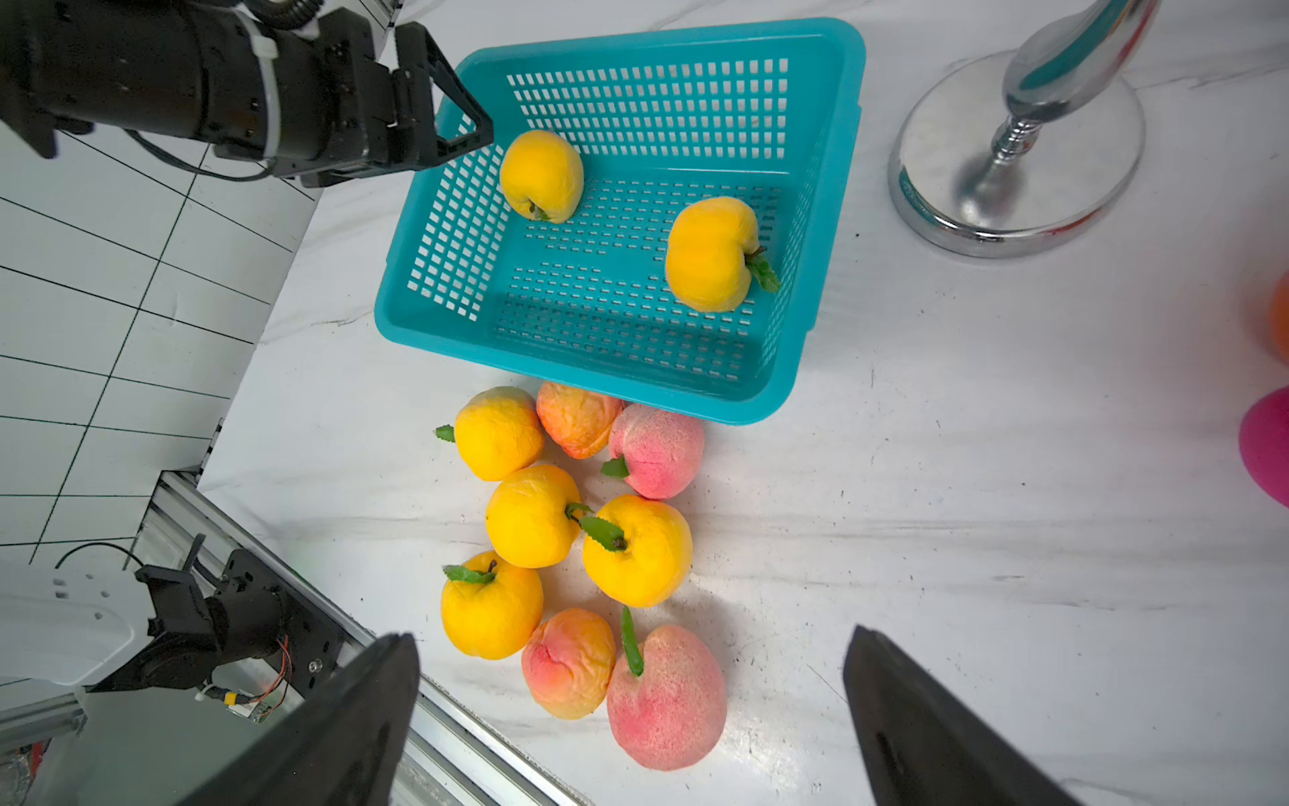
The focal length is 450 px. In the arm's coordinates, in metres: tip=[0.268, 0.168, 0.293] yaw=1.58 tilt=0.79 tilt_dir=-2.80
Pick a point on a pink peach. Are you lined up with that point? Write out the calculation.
Pink peach: at (566, 661)
Spot straight below the gripper: (742, 575)
Error right in the image ≈ -0.118 m
Error up in the image ≈ -0.054 m
Image right, in the arm's axes = (cos(yaw), sin(yaw)) = (cos(1.58), sin(1.58)) = (-0.009, 1.000)
Image up, in the arm's axes = (-sin(yaw), cos(yaw)) = (-1.000, -0.009)
Move = error right · image right + error up · image up = -0.118 · (-0.009, 1.000) + (-0.054) · (-1.000, -0.009) = (0.055, -0.118) m
Target = tip + move = (0.268, 0.168) + (0.055, -0.118) = (0.323, 0.050) m
Distance to move = √(0.055² + (-0.118)²) = 0.130 m
Lined up (within 0.02 m)? 0.130 ≥ 0.02, so no
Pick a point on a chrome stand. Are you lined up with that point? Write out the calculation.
Chrome stand: at (995, 191)
Spot straight below the gripper: (742, 575)
Error right in the image ≈ 0.195 m
Error up in the image ≈ 0.250 m
Image right, in the arm's axes = (cos(yaw), sin(yaw)) = (cos(1.58), sin(1.58)) = (-0.009, 1.000)
Image up, in the arm's axes = (-sin(yaw), cos(yaw)) = (-1.000, -0.009)
Move = error right · image right + error up · image up = 0.195 · (-0.009, 1.000) + 0.250 · (-1.000, -0.009) = (-0.252, 0.193) m
Target = tip + move = (0.268, 0.168) + (-0.252, 0.193) = (0.016, 0.361) m
Distance to move = √((-0.252)² + 0.193²) = 0.317 m
Lined up (within 0.02 m)? 0.317 ≥ 0.02, so no
